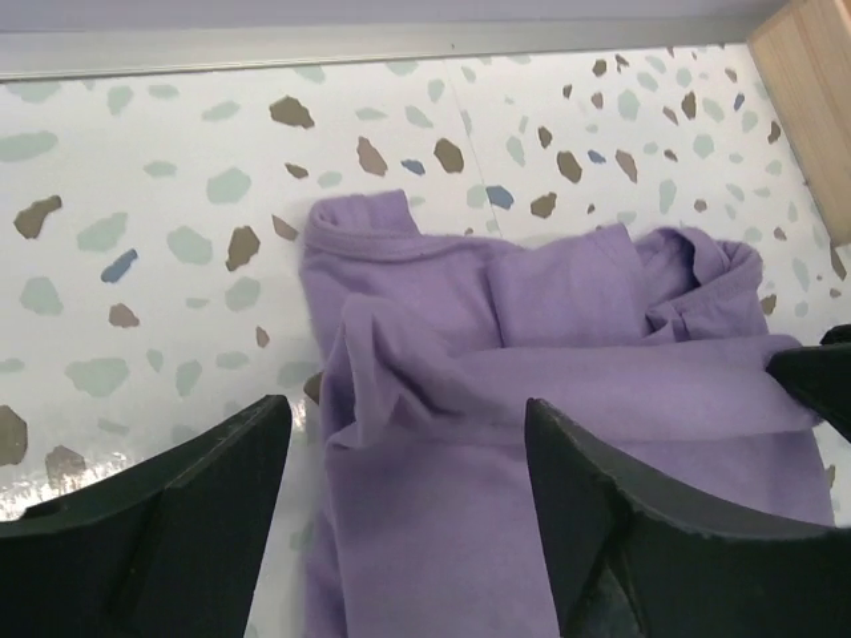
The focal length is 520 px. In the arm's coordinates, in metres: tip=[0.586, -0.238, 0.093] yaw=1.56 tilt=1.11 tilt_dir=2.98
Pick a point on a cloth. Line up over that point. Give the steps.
Cloth: pixel (645, 388)
Where the gripper would land: (379, 416)
Error right in the picture ≈ 0.109 m
Error up in the picture ≈ 0.013 m
Picture right, in the arm's axes = (cos(yaw), sin(yaw)) = (cos(1.56), sin(1.56)) = (0.011, 1.000)
Picture up, in the arm's axes = (-sin(yaw), cos(yaw)) = (-1.000, 0.011)
Move = error right × picture right + error up × picture up = 0.109 × (0.011, 1.000) + 0.013 × (-1.000, 0.011) = (-0.012, 0.109) m
Goal = tip + move = (0.586, -0.238) + (-0.012, 0.109) = (0.574, -0.129) m
Length of the move = √((-0.012)² + 0.109²) = 0.110 m
Lined up already (within 0.02 m)? 0.110 ≥ 0.02, so no
